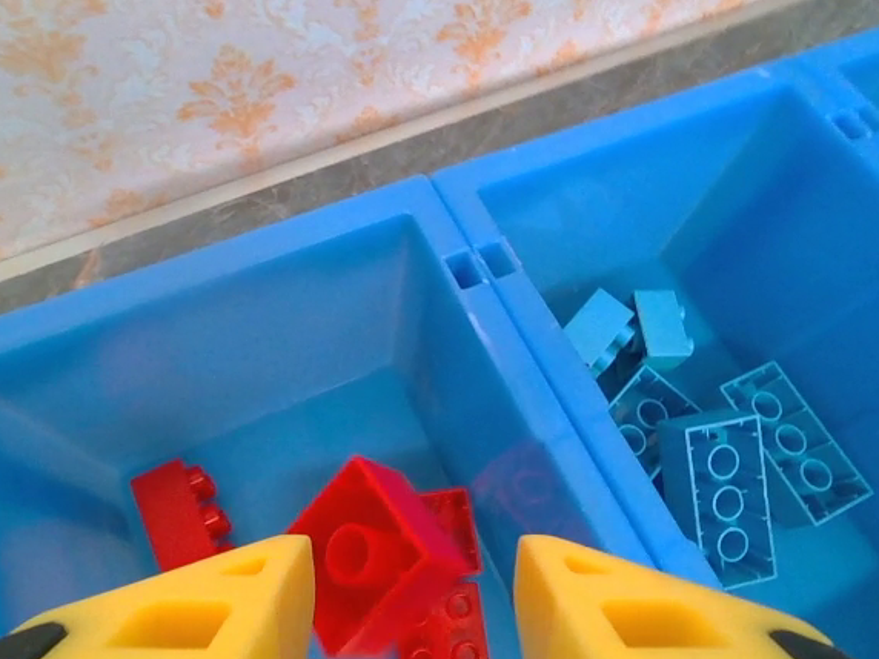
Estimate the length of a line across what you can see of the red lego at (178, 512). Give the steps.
True size: about 2.4 cm
Edges: (145, 524), (211, 501)
Apparent size = sqrt((211 - 145)^2 + (524 - 501)^2) = 70 px
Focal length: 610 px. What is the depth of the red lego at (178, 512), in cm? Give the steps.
Distance from the camera = focal length * true size / apparent size = 610 * 2.4 / 70 = 20.9 cm
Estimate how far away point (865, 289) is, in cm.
21.9
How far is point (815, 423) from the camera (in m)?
0.25
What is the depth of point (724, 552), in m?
0.23
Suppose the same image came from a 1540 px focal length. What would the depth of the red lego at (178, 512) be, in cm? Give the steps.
Distance from the camera = focal length * true size / apparent size = 1540 * 2.4 / 70 = 52.8 cm
